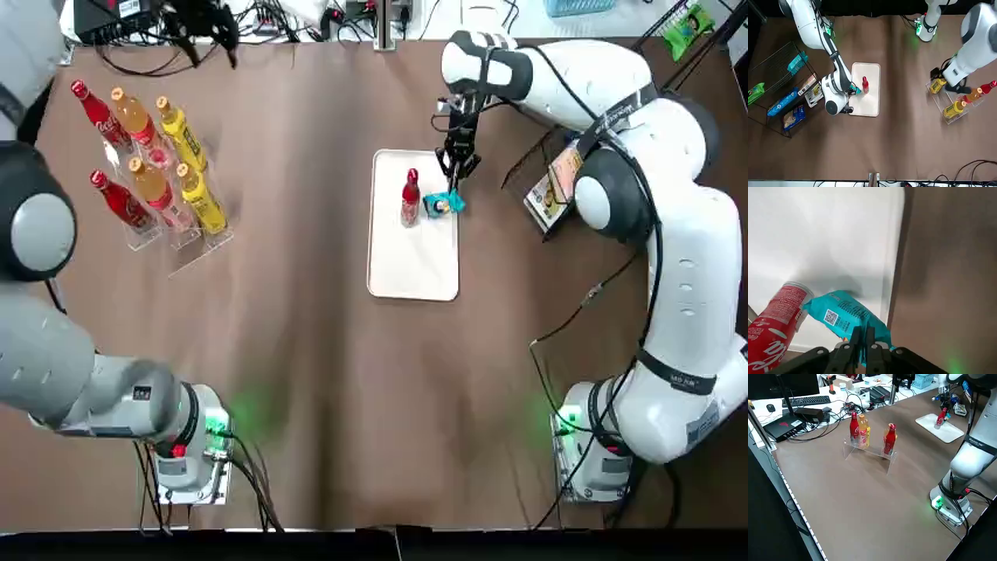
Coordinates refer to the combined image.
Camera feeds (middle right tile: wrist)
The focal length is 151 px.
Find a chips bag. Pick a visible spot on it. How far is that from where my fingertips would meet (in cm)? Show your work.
Where the fingertips would meet: at (864, 333), depth ≈ 15.6 cm
Chips bag: at (847, 313), depth ≈ 15.9 cm
Ahead = object depth − fingertip depth = 15.9 − 15.6 = 0.3 cm
Right of the fingertips ≈ -1.9 cm
Down from the fingertips ≈ -2.1 cm
Straight-line distance = √(ahead² + right² + down²) = √(0.3² + (-1.9)² + (-2.1)²) = 2.8 cm
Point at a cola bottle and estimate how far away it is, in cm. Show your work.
Location: (774, 320)
Edge pixels: (755, 319), (792, 339)
Span in pixels = √((792 − 755)² + (339 − 319)²) = 42 px
Real span ≈ 4.8 cm
Depth = focal length × real span ÷ span in pixels = 151 × 4.8 ÷ 42 = 17.3 cm
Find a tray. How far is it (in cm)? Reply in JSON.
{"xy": [826, 229], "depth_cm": 16.5}
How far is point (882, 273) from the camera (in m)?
0.198
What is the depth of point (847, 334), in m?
0.152
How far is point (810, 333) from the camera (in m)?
0.331
